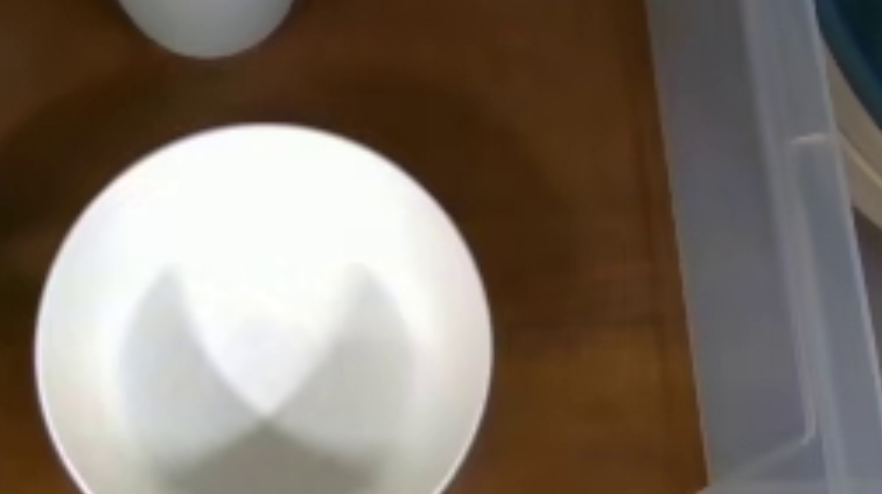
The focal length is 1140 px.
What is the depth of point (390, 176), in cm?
31.6
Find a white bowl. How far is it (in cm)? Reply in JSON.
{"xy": [260, 345], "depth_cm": 34.4}
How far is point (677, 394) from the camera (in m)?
0.347
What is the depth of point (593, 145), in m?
0.369
